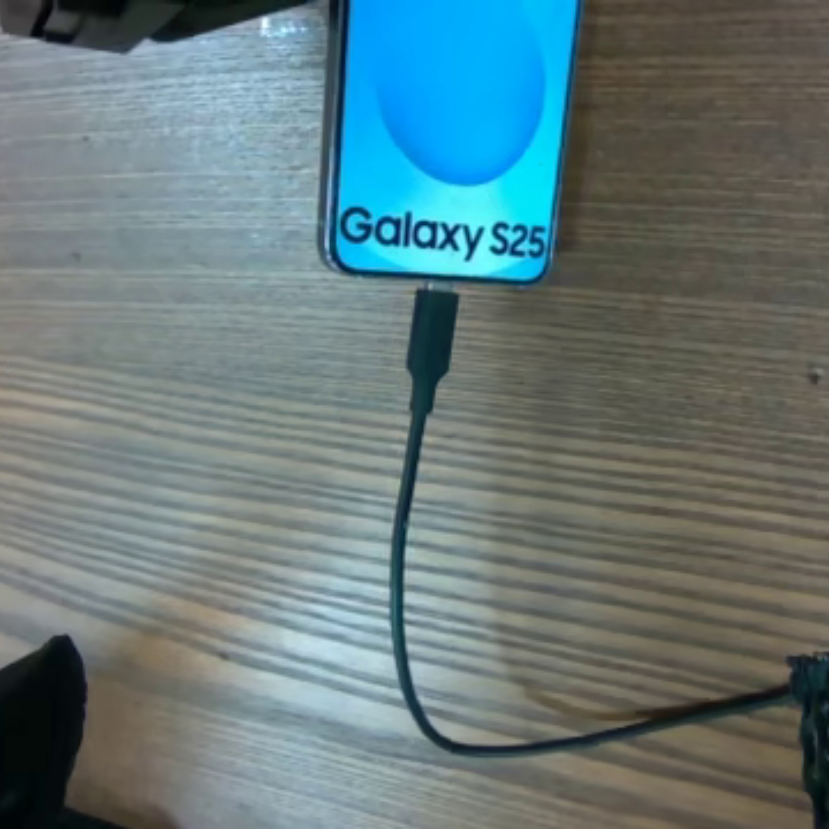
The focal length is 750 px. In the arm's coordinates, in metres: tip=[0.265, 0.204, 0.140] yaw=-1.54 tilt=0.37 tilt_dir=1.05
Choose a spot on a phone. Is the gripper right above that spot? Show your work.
Phone: pixel (505, 47)
Going straight down, the gripper lands at: (598, 416)
Error right in the picture: about -0.028 m
Error up in the picture: about 0.104 m
Picture right, in the arm's axes = (cos(yaw), sin(yaw)) = (cos(-1.54), sin(-1.54)) = (0.031, -1.000)
Picture up, in the arm's axes = (-sin(yaw), cos(yaw)) = (1.000, 0.031)
Move = error right * picture right + error up * picture up = -0.028 * (0.031, -1.000) + 0.104 * (1.000, 0.031) = (0.103, 0.031) m
New position = tip + move = (0.265, 0.204) + (0.103, 0.031) = (0.368, 0.235) m
Distance to move = sqrt(0.103^2 + 0.031^2) = 0.108 m
Lined up (within 0.02 m)? 0.108 >= 0.02, so no
